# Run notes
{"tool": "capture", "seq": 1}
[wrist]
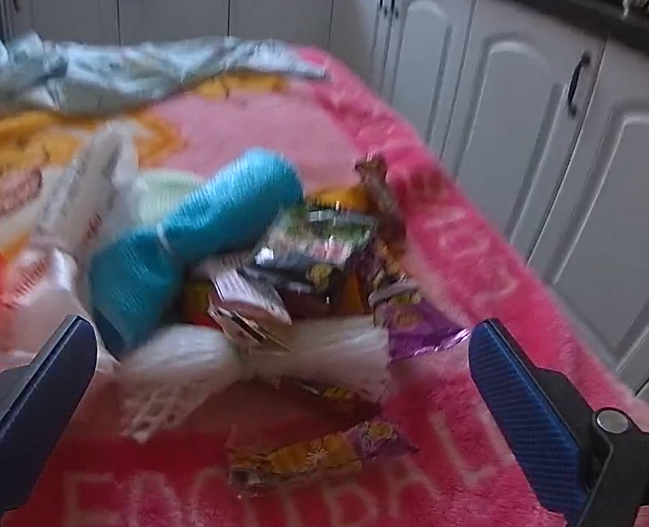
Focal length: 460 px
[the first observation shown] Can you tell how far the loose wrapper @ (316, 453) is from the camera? 19.7 centimeters
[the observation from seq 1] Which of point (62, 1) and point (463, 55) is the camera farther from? point (62, 1)
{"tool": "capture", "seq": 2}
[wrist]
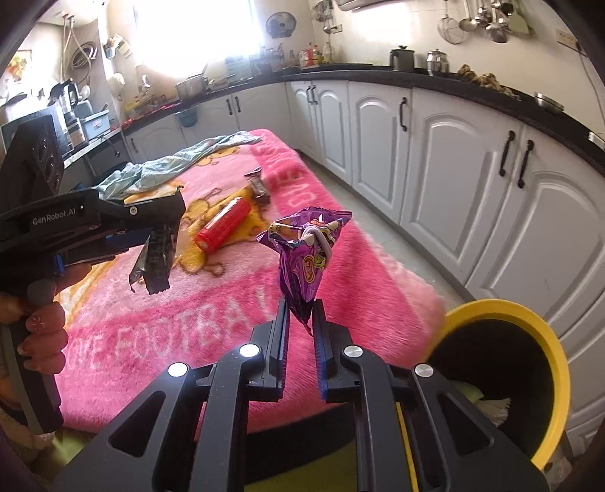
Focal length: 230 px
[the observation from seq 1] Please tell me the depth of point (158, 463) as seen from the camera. 19.6 centimeters
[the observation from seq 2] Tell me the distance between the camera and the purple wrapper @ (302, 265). 11.5 centimeters
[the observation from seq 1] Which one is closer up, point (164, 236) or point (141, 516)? point (141, 516)
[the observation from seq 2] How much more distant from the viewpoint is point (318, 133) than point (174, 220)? 121.5 centimeters
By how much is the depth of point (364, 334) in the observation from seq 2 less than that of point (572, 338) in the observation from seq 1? 9.9 centimeters
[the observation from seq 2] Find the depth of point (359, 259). 24.3 centimeters
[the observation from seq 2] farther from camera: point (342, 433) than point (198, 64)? no
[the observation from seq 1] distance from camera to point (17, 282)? 17.8 centimeters
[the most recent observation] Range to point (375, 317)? 19.1 centimeters
